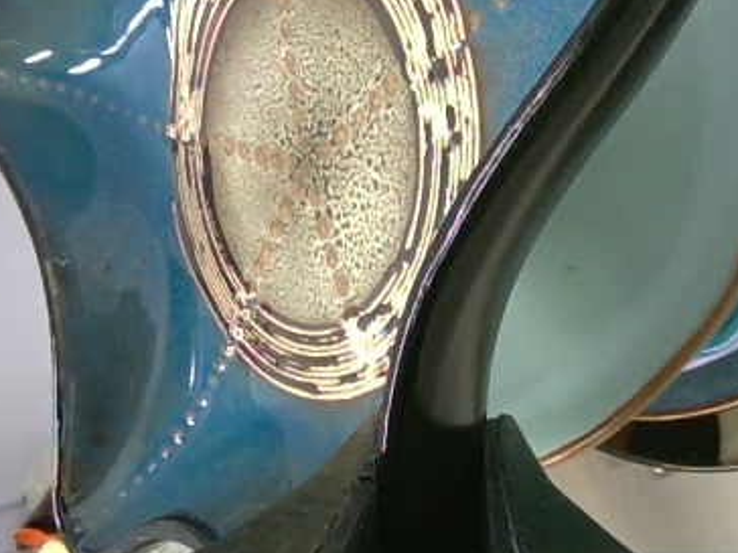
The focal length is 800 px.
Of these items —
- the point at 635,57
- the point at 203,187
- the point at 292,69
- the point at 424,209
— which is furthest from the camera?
the point at 203,187

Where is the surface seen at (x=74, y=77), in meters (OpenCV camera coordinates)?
(-0.074, -0.050, 0.214)

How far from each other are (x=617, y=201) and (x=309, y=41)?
70 millimetres

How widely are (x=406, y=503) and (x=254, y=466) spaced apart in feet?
0.238

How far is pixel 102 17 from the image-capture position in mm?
207

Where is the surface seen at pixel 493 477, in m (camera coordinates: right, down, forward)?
(0.017, 0.027, 0.104)

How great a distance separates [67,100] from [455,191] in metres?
0.121

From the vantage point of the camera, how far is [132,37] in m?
0.205

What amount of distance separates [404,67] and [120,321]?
0.331 feet

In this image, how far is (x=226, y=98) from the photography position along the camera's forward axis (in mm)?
185

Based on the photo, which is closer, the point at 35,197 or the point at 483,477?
the point at 483,477

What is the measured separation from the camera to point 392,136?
0.152 m

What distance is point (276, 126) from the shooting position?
0.174m

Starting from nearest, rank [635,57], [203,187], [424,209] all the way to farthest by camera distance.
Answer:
[635,57]
[424,209]
[203,187]

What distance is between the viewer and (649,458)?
9.09 inches

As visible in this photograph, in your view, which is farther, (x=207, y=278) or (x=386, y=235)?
(x=207, y=278)

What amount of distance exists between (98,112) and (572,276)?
0.131m

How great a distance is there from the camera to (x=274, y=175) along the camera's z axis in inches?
6.93

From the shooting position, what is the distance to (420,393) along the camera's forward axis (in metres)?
0.112

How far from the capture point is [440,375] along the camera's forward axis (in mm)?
112

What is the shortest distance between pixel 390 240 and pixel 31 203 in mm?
102

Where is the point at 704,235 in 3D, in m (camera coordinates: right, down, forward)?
(0.060, -0.007, 0.138)
